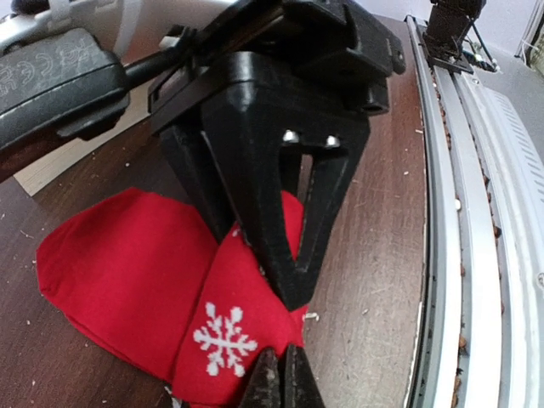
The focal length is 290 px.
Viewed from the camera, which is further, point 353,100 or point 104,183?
point 104,183

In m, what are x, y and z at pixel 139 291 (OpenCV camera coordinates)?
(-0.066, 0.037, 0.120)

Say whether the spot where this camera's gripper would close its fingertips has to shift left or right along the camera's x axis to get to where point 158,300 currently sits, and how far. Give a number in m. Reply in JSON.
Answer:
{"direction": "left", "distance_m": 0.056}

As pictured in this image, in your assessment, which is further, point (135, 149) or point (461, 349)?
point (135, 149)

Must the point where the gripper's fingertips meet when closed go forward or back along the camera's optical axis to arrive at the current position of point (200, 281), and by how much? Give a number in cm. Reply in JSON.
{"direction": "forward", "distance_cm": 3.1}

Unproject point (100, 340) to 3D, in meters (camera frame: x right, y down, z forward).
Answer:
(-0.083, 0.059, 0.105)

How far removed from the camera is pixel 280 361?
0.283 feet

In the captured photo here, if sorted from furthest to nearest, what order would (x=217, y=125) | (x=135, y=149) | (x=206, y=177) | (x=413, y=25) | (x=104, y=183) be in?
(x=413, y=25) → (x=135, y=149) → (x=104, y=183) → (x=206, y=177) → (x=217, y=125)

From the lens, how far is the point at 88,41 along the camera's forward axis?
48 millimetres

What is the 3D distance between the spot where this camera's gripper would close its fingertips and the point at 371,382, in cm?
4.6

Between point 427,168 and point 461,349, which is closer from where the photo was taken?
point 461,349

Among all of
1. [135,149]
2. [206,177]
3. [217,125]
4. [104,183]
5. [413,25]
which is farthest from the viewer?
[413,25]

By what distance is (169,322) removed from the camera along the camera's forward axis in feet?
0.37

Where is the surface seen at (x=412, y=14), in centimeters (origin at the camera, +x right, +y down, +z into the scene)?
(29.9, -44.4, 49.1)

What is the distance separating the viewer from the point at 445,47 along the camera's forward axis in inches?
12.78

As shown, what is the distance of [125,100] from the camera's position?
0.06 meters

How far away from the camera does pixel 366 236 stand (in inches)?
5.92

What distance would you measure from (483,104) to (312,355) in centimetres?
31.4

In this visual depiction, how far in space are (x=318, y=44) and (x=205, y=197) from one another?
0.07m

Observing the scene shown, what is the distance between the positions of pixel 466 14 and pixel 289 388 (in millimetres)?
465

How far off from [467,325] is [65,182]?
27.4 centimetres

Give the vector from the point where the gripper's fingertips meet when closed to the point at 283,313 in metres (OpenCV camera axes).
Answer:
(0.000, -0.018, 0.001)

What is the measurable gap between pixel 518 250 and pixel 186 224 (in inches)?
8.10

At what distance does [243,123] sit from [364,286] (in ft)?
0.33

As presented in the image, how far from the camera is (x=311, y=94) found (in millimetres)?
82

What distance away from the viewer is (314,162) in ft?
0.36

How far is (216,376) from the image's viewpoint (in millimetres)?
79
